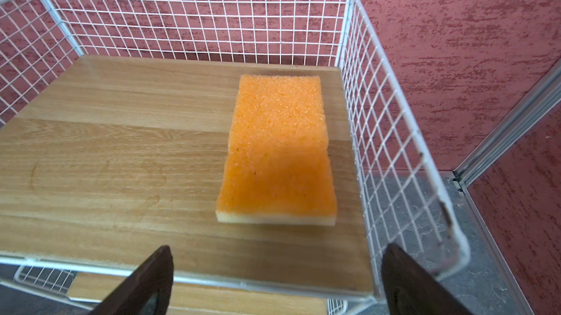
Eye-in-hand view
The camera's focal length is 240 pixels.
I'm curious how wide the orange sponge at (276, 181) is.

About 6.4 cm across.

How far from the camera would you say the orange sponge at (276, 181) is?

Maybe 13.9 cm.

